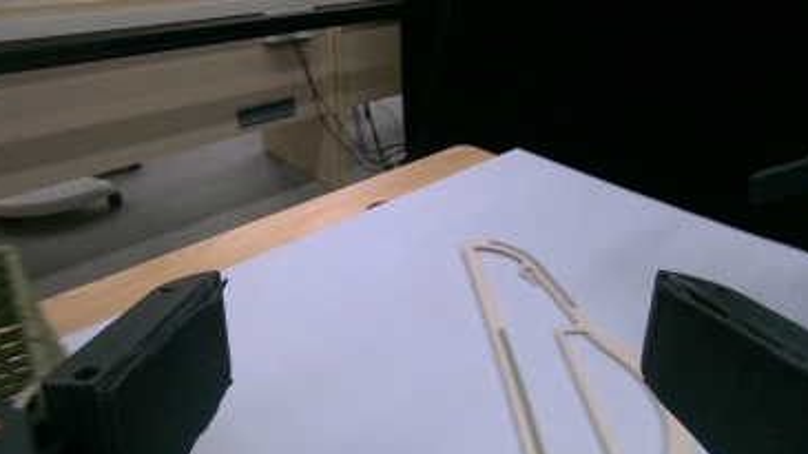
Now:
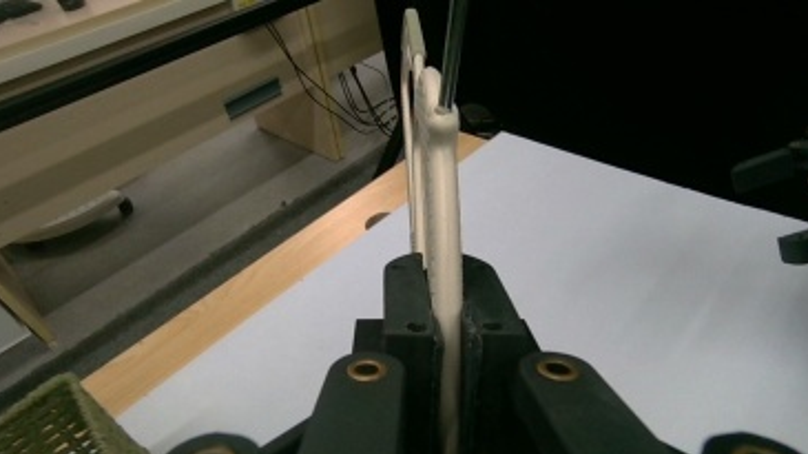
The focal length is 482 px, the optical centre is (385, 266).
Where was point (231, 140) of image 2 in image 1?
[235, 156]
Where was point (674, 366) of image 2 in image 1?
hidden
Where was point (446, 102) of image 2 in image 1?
moved
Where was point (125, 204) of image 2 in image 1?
[114, 197]
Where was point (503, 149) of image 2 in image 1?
[517, 162]
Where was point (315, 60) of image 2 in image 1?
[333, 89]
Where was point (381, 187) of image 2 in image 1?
[388, 180]
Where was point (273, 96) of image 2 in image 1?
[286, 114]
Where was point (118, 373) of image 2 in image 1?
[67, 304]
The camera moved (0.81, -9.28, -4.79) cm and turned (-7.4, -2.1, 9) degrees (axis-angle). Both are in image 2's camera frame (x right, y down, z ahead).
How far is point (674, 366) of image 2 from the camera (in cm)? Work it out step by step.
In image 1: hidden, so can't triangulate
Estimated depth ~ 41.3 cm
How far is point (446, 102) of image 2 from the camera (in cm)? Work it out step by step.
In image 1: it moved, so can't triangulate
Estimated depth ~ 9.0 cm
